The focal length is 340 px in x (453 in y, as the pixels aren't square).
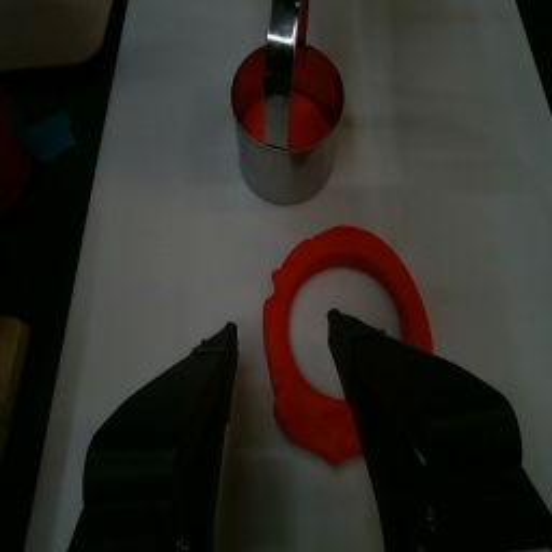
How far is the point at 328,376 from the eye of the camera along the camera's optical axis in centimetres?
15.3

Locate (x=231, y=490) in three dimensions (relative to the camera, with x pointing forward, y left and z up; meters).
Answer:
(0.138, 0.018, -0.066)

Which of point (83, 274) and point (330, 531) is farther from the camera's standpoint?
point (83, 274)

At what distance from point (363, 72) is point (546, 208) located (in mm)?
117

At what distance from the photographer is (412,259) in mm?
169

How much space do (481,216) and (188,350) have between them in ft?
0.52

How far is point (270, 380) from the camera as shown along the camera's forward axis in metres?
0.15

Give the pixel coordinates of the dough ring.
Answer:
(292, 378)

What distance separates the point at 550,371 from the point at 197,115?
207 millimetres

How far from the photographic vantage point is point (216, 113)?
20.1 cm

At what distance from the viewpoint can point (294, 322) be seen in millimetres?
160

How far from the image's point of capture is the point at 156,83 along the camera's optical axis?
210mm

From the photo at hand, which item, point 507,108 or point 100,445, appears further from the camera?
point 507,108

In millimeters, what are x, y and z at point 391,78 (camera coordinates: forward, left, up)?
(208, -72, 92)

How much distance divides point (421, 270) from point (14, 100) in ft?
0.83

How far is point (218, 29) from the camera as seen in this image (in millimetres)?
224

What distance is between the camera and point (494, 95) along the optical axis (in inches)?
7.94

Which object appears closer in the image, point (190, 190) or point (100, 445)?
point (100, 445)
